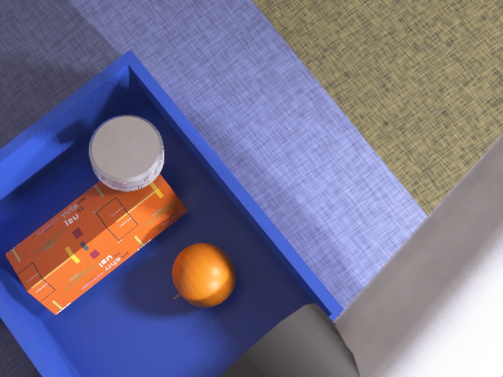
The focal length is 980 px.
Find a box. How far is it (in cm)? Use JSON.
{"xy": [91, 239], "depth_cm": 113.0}
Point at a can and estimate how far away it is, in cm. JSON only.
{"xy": [126, 152], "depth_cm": 111.9}
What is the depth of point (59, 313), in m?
1.202
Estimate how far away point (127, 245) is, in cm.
117.0
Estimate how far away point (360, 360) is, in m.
0.469
